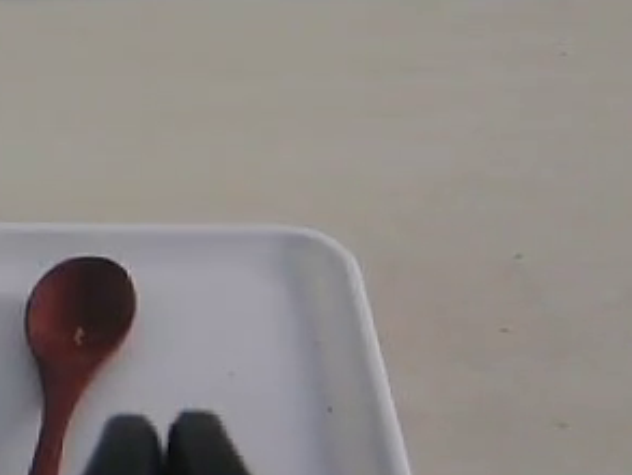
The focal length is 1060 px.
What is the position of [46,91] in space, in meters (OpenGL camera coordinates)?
(-0.141, 0.076, -0.542)

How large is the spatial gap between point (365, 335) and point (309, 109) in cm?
18.6

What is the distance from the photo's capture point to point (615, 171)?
20.70 inches

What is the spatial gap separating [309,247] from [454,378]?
83mm

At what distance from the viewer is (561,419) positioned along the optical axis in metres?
0.389

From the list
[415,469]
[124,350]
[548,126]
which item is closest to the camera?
[415,469]

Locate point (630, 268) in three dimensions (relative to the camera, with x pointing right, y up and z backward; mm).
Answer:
(128, -12, -465)

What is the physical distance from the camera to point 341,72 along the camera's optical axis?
1.922 feet

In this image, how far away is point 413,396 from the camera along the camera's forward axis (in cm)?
38.9

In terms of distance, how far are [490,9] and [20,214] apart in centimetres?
34.2

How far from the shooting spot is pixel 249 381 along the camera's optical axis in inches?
15.19

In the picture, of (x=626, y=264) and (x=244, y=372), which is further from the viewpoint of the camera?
(x=626, y=264)

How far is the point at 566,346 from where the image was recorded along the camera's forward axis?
16.57 inches

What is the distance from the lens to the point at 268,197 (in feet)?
1.578

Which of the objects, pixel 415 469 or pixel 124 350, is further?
pixel 124 350

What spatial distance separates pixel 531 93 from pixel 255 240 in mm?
209

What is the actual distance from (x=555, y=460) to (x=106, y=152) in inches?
9.72

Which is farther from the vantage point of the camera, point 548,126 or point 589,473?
point 548,126

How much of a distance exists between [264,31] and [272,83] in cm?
6.3

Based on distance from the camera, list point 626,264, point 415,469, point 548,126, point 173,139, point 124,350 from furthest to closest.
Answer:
point 548,126 → point 173,139 → point 626,264 → point 124,350 → point 415,469

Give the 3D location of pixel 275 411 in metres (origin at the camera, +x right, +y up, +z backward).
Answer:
(-0.015, -0.061, -0.376)

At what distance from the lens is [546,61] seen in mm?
614

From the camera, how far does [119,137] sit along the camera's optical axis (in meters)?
0.511
